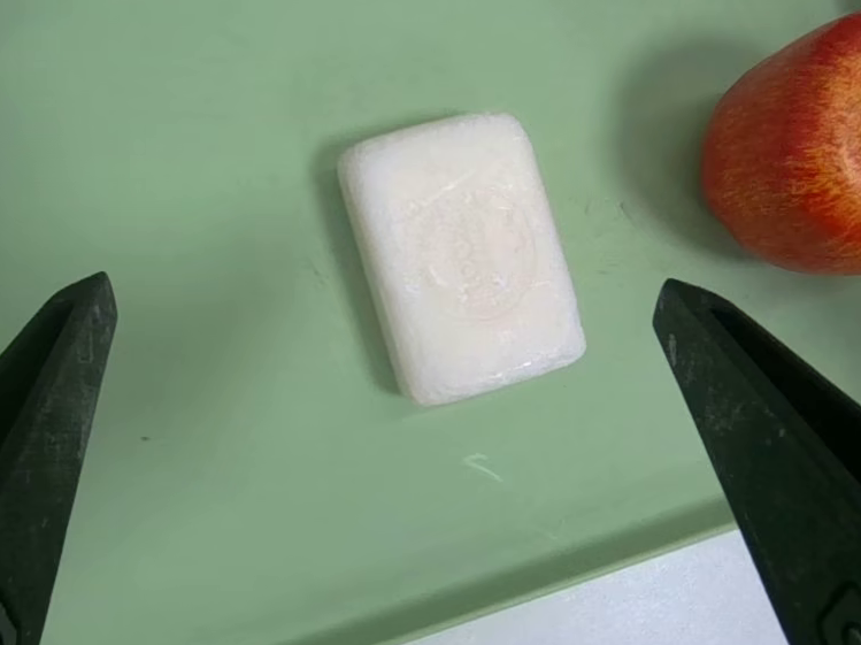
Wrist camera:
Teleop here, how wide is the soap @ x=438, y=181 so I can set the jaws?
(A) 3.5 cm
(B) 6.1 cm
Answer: (B)
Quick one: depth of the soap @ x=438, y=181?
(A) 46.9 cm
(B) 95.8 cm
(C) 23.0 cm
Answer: (C)
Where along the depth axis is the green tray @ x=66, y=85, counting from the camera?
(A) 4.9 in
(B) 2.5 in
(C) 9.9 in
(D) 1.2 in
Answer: (C)
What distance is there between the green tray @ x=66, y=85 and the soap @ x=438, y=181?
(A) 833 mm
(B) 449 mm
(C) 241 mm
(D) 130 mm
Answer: (D)
